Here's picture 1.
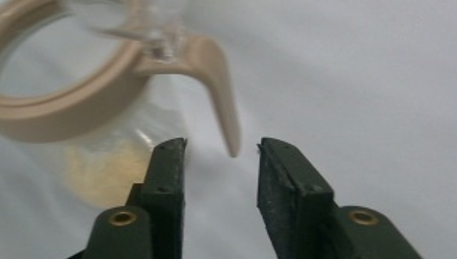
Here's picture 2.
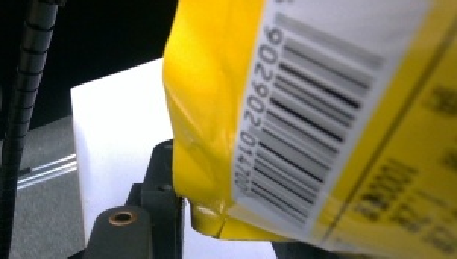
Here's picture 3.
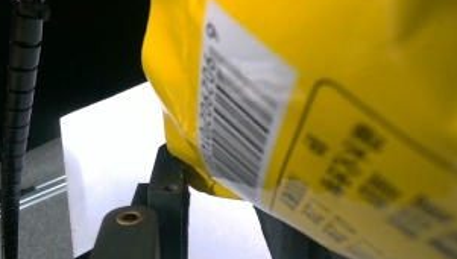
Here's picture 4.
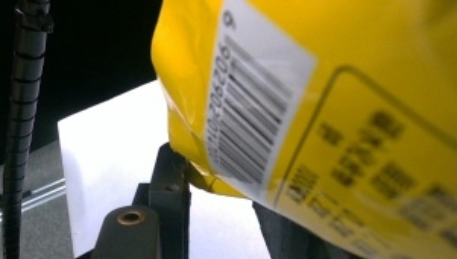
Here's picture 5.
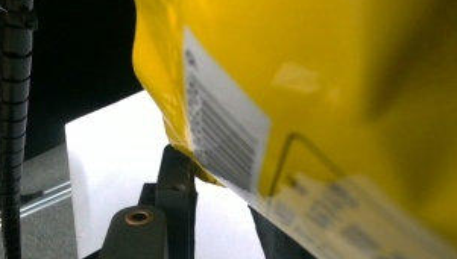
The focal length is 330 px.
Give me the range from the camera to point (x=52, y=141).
about 108.5 centimeters
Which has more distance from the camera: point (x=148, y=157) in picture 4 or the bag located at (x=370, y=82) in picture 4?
point (x=148, y=157) in picture 4
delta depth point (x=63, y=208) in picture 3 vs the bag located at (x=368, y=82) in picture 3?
about 101.9 centimeters
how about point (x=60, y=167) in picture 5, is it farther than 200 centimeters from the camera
nope
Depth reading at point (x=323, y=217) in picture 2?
about 5.9 centimeters
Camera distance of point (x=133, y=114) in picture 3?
about 33.2 centimeters
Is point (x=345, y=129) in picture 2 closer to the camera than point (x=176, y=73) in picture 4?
yep
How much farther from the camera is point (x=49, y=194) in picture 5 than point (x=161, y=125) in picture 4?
82.8 centimeters
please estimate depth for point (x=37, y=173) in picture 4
about 120.2 centimeters
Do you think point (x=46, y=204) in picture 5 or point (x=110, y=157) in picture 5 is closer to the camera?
point (x=110, y=157) in picture 5
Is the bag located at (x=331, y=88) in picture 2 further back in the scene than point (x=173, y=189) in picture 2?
nope
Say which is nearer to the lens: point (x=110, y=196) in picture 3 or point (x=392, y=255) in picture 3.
point (x=392, y=255) in picture 3
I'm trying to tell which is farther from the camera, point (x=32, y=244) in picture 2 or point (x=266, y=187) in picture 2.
point (x=32, y=244) in picture 2
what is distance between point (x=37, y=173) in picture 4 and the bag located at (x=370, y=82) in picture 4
about 139.2 centimeters
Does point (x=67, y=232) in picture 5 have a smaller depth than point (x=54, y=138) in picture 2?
yep
